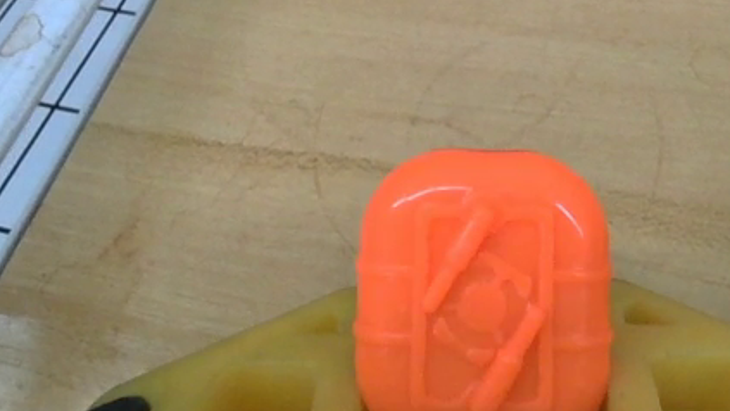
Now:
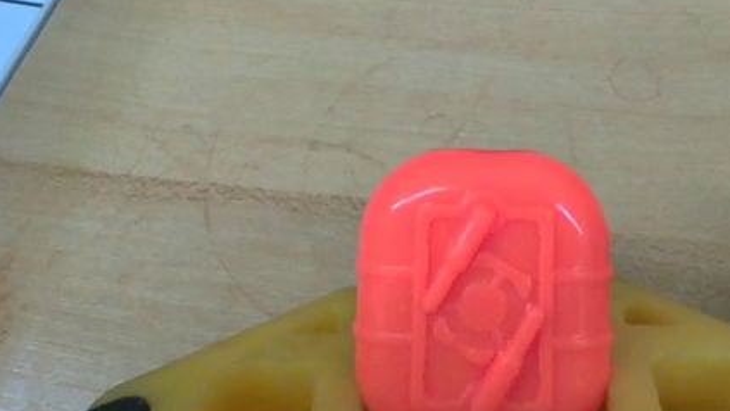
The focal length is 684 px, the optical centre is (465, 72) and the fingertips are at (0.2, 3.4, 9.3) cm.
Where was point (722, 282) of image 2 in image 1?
out of view
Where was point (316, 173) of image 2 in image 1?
[418, 146]
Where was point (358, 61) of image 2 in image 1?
[451, 44]
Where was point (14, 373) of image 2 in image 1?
[148, 321]
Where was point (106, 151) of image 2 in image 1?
[217, 122]
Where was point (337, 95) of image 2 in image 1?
[433, 76]
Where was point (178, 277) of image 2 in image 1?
[294, 238]
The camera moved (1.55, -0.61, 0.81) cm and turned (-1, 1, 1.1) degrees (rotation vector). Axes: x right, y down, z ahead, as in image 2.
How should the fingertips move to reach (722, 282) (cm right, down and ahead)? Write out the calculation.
Same point in image 1: out of view, so can't triangulate
Depth by eye ≈ 10.8 cm
Right of the camera = (x − centre x) × depth ÷ focal length = (722 − 465) × 10.8 ÷ 684 = 4.1 cm
Down from the camera = (y − centre y) × depth ÷ focal length = (282 − 72) × 10.8 ÷ 684 = 3.3 cm
Offset = (right, down, depth) − fingertips = (4.1, 3.3, 10.8) − (0.2, 3.4, 9.3) = (3.9, -0.1, 1.5) cm
Between the fingers? maybe
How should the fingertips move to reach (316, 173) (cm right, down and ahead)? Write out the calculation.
Same point in image 1: (418, 146)
Lens distortion: small
Without the rotation = (418, 146) rotated by (1, -1, -1.1) degrees = (407, 135)
Disparity in x = 407 − 316 = 91 px
Pixels from centre = 407 − 465 = -58 px
Depth = (focal length × move right − pixels from centre × move ahead) ÷ disparity = (684 × 1.55 − (-58) × 0.81) ÷ 91 = (1060.2 − (-46.98)) ÷ 91 = 1107.18 ÷ 91 = 12.2 cm
Right of the camera = (x − centre x) × depth ÷ focal length = (316 − 465) × 12.2 ÷ 684 = -2.7 cm
Down from the camera = (y − centre y) × depth ÷ focal length = (173 − 72) × 12.2 ÷ 684 = 1.8 cm
Offset = (right, down, depth) − fingertips = (-2.7, 1.8, 12.2) − (0.2, 3.4, 9.3) = (-2.9, -1.6, 2.9) cm
Between the fingers? no
